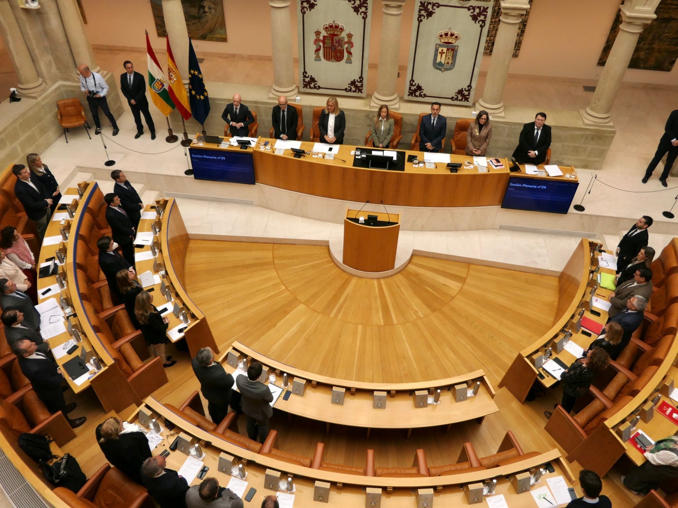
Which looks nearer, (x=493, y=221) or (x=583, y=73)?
(x=493, y=221)

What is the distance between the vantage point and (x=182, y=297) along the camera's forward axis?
6418 mm

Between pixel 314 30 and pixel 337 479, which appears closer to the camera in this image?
pixel 337 479

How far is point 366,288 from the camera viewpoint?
790cm

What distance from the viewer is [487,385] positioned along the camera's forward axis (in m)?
5.44

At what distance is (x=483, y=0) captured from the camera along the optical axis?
8.71 metres

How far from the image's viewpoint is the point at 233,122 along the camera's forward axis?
29.9ft

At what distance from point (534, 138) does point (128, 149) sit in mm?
7542

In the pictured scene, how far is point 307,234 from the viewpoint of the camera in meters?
8.73

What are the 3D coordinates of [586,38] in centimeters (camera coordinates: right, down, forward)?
(551, -479, 1123)

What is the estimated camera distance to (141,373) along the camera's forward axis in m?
5.62

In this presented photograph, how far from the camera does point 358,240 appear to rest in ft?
25.3

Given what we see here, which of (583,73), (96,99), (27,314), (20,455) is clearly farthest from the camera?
(583,73)

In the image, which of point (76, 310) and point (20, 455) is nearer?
point (20, 455)

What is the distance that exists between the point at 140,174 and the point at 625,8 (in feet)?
28.9

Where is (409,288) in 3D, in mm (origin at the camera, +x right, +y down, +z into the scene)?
(1105, 538, 7934)

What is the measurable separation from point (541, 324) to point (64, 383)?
6.28m

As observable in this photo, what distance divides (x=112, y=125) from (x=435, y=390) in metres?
8.47

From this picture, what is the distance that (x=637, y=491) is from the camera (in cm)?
491

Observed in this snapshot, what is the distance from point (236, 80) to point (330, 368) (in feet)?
25.7

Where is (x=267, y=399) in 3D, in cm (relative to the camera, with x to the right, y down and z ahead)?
(-68, 140, 484)

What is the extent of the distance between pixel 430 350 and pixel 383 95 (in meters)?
5.17

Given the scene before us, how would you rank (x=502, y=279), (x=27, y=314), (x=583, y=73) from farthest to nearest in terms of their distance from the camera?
(x=583, y=73) → (x=502, y=279) → (x=27, y=314)
